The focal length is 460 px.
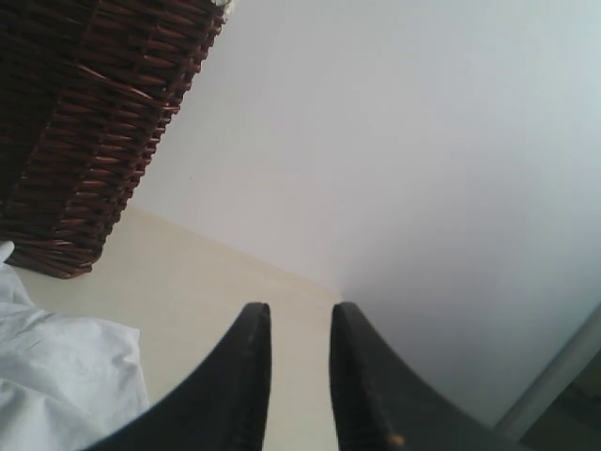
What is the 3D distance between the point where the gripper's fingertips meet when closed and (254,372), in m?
0.037

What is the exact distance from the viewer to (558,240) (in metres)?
0.819

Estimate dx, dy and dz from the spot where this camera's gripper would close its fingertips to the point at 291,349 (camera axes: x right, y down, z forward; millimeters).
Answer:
(-11, 145, 469)

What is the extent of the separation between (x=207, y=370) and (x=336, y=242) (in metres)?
0.698

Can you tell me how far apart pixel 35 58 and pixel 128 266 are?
0.259 meters

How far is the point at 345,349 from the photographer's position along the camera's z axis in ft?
0.312

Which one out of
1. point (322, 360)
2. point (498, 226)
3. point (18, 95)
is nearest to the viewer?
point (18, 95)

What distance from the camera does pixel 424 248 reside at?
0.800 meters

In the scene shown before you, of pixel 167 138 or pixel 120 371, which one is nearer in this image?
pixel 120 371

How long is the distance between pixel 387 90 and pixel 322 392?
0.421m

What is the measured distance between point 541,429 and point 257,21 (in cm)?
97.5

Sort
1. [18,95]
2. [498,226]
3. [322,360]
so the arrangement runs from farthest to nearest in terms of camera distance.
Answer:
[498,226] > [322,360] > [18,95]

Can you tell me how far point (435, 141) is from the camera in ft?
2.359

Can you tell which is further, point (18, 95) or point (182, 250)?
point (182, 250)

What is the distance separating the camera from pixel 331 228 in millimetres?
764

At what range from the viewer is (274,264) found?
2.546 ft

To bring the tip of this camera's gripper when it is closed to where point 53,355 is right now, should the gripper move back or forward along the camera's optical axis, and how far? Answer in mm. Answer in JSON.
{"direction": "forward", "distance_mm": 257}

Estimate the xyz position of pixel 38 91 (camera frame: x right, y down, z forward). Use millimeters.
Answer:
(-214, -96, 384)

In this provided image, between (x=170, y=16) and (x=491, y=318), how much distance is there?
0.766 m

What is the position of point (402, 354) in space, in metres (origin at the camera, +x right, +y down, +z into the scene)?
(0.199, 0.282, 0.893)

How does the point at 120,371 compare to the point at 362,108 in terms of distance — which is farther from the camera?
the point at 362,108

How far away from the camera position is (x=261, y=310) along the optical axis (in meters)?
0.110

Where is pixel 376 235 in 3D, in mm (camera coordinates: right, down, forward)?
(130, 46, 779)

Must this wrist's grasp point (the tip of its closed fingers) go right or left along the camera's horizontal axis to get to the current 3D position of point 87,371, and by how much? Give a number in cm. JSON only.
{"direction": "left", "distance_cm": 17.4}

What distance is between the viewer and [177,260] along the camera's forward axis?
62.2 centimetres

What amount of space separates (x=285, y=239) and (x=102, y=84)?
42.0 cm

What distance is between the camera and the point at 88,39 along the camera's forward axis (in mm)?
377
